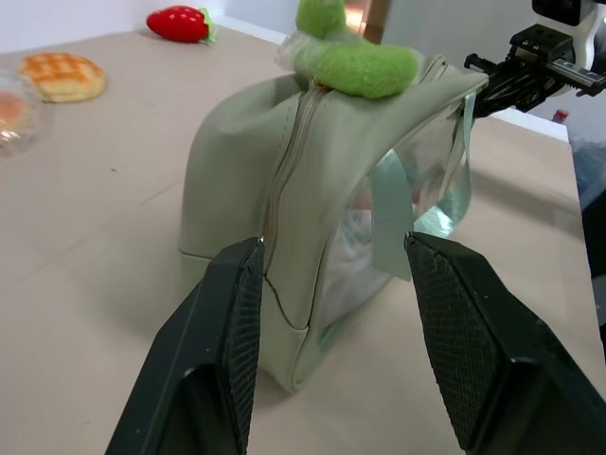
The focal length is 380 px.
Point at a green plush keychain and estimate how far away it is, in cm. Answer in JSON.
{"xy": [325, 51], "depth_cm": 15.7}
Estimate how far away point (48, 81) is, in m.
0.41
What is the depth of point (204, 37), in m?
0.68
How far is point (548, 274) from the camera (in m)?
0.35
